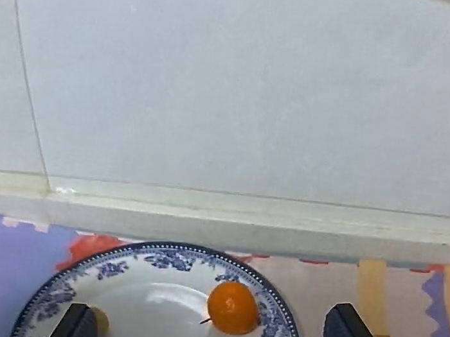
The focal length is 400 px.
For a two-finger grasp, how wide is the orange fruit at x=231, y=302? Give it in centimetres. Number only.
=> 3.7
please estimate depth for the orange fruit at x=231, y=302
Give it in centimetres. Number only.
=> 28.0
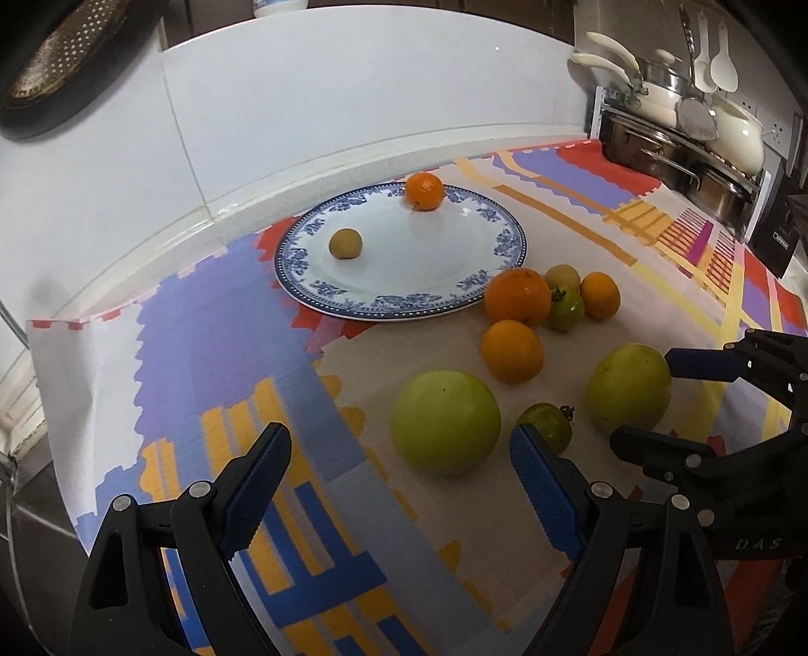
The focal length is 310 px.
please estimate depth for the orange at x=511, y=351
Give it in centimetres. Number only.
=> 15.2
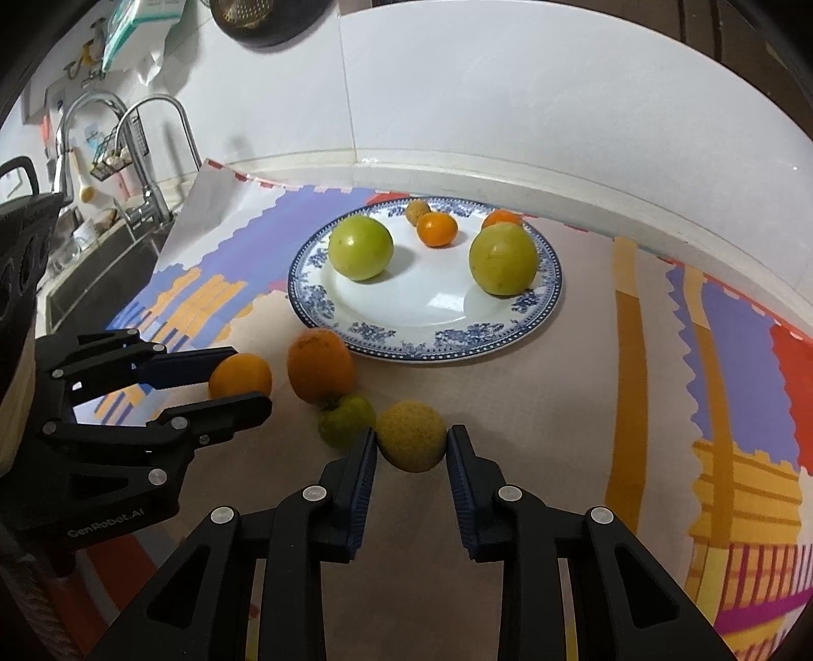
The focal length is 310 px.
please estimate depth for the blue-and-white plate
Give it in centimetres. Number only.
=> 21.4
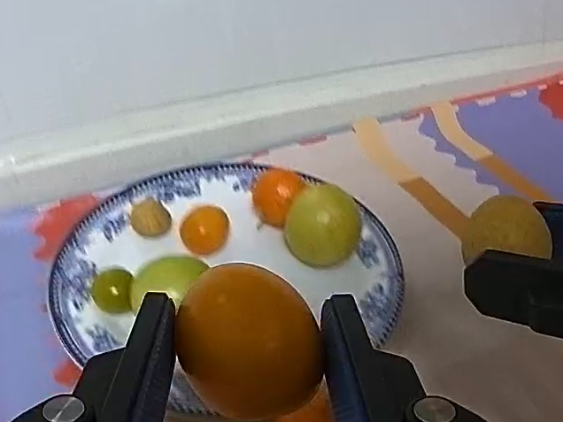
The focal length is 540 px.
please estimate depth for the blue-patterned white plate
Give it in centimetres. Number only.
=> 36.0
